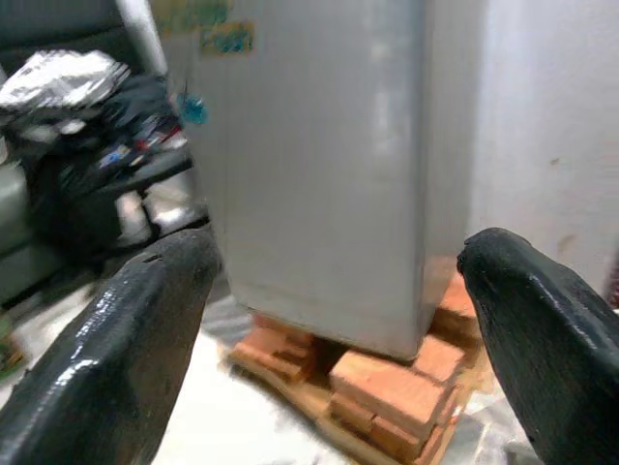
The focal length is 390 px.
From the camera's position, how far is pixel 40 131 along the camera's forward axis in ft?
3.561

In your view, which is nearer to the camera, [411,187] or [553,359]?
[553,359]

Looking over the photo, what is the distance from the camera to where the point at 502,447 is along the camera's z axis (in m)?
0.801

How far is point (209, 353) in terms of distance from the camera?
111.8cm

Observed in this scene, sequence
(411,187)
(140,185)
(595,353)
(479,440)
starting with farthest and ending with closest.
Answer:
(140,185) > (479,440) > (411,187) > (595,353)

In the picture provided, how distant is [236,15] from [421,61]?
28.3 cm

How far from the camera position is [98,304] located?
66 millimetres

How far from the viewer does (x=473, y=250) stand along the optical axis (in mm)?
96

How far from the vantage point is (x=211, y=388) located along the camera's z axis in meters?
1.011

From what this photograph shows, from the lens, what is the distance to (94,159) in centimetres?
111.7

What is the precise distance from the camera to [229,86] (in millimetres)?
636

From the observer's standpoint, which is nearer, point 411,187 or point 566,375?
point 566,375

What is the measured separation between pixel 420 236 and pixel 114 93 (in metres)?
1.114

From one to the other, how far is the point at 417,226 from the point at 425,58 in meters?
0.239

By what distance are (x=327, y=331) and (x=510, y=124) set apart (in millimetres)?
591

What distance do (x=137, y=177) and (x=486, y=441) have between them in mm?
1132

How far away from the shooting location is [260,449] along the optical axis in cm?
86.1

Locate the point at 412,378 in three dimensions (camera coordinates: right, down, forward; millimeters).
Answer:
(202, 291, 757)

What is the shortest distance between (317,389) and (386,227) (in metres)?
0.534

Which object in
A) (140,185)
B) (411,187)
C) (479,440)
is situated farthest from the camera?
(140,185)

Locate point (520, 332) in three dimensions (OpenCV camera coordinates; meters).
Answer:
(0.041, 0.020, 0.076)

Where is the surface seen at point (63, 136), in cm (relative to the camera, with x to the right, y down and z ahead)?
(-69.3, -26.3, 108.1)
